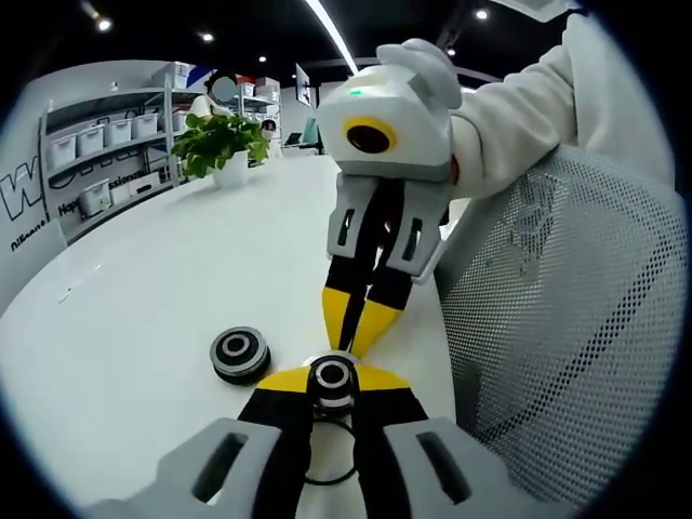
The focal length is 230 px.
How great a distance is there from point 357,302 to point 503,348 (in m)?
0.128

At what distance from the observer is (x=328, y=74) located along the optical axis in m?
4.071

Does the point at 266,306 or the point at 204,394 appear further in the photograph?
the point at 266,306

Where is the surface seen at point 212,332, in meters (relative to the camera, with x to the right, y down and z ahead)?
(-0.111, 0.060, 0.170)

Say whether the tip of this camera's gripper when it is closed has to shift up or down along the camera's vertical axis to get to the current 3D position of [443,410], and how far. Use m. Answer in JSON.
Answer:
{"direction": "down", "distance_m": 0.034}

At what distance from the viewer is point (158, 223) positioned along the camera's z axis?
45.6cm

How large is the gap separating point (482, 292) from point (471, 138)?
14.6cm

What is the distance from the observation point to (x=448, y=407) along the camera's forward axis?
113mm

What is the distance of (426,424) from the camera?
2.11 inches

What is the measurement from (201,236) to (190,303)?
19.8cm

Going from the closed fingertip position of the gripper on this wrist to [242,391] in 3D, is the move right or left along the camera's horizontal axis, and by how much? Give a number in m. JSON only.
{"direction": "left", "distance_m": 0.069}

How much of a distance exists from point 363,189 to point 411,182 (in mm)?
34

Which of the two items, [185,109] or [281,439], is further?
[185,109]

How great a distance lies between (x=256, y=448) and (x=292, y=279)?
0.200 m

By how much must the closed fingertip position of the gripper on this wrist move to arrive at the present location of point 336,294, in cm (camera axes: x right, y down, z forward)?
(-0.6, -3.8, 3.2)

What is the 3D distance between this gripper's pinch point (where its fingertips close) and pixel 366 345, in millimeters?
24

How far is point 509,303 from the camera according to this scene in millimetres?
154

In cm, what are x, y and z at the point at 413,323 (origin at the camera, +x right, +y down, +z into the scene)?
(6.1, 5.1, 18.2)

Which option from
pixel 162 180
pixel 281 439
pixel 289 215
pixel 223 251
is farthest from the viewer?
pixel 162 180

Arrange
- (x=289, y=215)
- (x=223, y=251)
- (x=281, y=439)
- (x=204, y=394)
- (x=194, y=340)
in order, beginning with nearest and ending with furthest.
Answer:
(x=281, y=439)
(x=204, y=394)
(x=194, y=340)
(x=223, y=251)
(x=289, y=215)

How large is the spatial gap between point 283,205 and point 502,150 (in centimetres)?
41.8

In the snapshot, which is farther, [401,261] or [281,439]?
[401,261]

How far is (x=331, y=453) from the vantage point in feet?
0.306

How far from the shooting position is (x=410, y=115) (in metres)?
0.087

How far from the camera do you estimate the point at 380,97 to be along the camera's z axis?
3.29 inches

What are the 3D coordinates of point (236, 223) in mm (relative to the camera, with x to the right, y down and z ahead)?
(-198, -76, 397)

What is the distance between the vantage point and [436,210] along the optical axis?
0.422ft
